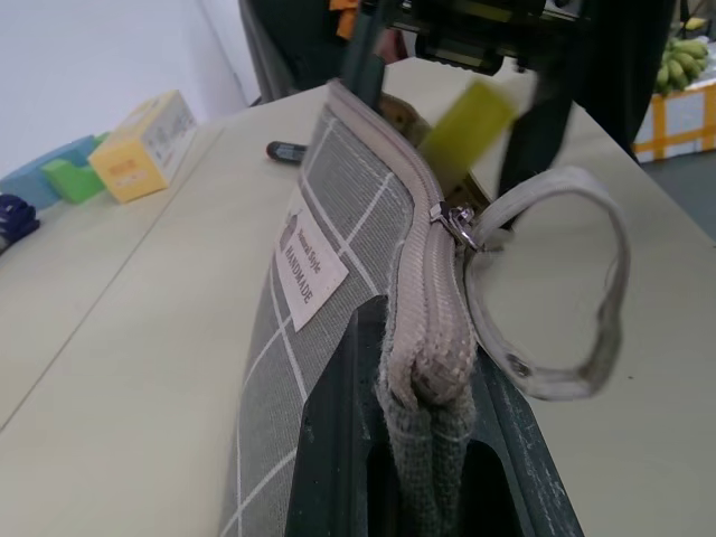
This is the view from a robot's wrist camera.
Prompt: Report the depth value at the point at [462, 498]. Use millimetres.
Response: Estimated at 60 millimetres.

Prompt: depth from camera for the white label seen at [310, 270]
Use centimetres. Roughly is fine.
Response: That's 14 centimetres.

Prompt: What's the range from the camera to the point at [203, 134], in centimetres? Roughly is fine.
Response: Roughly 63 centimetres from the viewpoint.

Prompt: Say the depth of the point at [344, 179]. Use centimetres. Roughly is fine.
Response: About 13 centimetres.

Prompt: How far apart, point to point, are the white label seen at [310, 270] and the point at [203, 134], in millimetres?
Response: I'd say 563 millimetres.

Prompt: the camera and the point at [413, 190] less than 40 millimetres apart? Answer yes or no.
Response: no

